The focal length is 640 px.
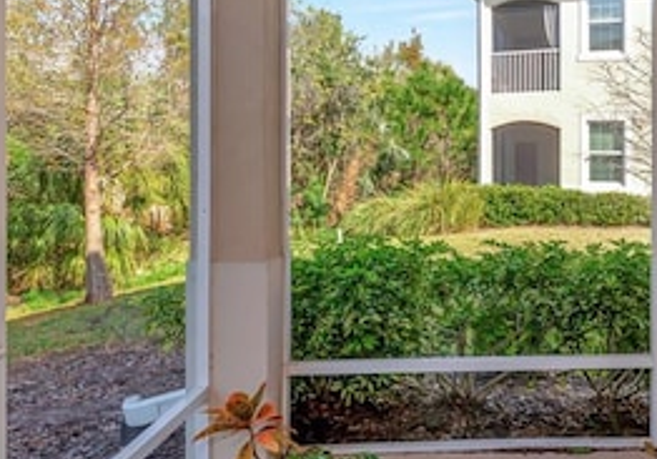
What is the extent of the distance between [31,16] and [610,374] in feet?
8.94

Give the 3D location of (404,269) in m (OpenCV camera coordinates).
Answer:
(0.38, 0.19, 3.00)

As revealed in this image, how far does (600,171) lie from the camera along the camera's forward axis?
9.50ft

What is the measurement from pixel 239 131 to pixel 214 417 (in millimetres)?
1156

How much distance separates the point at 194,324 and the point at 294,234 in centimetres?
60

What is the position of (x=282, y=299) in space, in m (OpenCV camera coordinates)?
(-0.18, 0.30, 2.88)

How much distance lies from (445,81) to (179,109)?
4.18 ft

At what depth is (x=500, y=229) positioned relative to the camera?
301 cm

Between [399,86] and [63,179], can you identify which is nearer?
[63,179]

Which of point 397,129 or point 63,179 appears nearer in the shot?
point 63,179

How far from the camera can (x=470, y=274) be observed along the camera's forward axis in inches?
117

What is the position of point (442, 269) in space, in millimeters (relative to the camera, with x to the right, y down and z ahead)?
(562, 187, 2995)

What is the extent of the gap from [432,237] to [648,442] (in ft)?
4.49

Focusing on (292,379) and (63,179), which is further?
(292,379)

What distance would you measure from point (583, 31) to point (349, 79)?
4.17 feet

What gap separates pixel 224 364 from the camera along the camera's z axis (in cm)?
274

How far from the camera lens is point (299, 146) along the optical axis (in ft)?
9.72

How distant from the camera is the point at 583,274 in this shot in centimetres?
292

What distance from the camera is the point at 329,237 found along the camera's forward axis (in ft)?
9.93

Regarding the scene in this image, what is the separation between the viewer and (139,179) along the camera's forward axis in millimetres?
2198

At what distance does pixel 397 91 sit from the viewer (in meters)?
3.03
